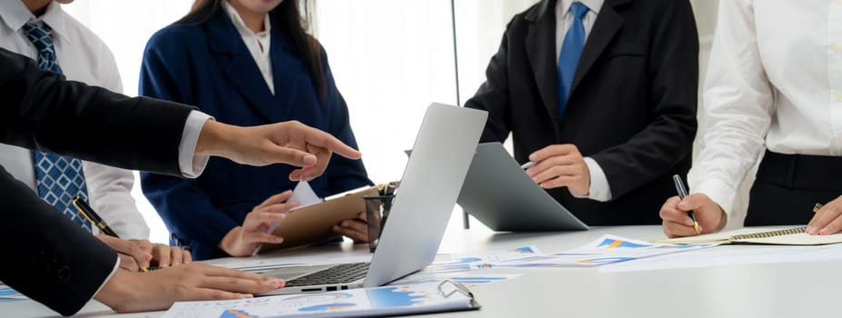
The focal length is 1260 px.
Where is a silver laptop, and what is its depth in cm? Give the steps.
Position in the image: (408, 207)
Opposite edges: (325, 291), (486, 114)
Apparent size = √((486 - 325)² + (291 - 114)²) = 239 px
Actual size ≈ 30.5 cm
Distance from the camera = focal length × actual size / apparent size = 1260 × 30.5 / 239 = 160.8 cm
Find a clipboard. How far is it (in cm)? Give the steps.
Position in the image: (321, 219)
Opposite edges: (255, 252), (397, 183)
Apparent size = √((397 - 255)² + (252 - 183)²) = 158 px
Actual size ≈ 27.1 cm
Distance from the camera = focal length × actual size / apparent size = 1260 × 27.1 / 158 = 216.1 cm
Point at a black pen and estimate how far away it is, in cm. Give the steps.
Position in the image: (95, 219)
Opposite edges: (73, 197), (148, 271)
Apparent size = √((148 - 73)² + (271 - 197)²) = 105 px
Actual size ≈ 16.3 cm
Distance from the camera = focal length × actual size / apparent size = 1260 × 16.3 / 105 = 195.6 cm
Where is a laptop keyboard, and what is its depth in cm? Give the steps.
Position in the image: (332, 275)
Opposite edges: (285, 284), (367, 268)
Apparent size = √((367 - 285)² + (284 - 268)²) = 84 px
Actual size ≈ 10.9 cm
Distance from the camera = focal length × actual size / apparent size = 1260 × 10.9 / 84 = 163.5 cm
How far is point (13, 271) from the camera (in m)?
1.441
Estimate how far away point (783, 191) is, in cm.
210.1
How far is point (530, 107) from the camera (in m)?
2.650
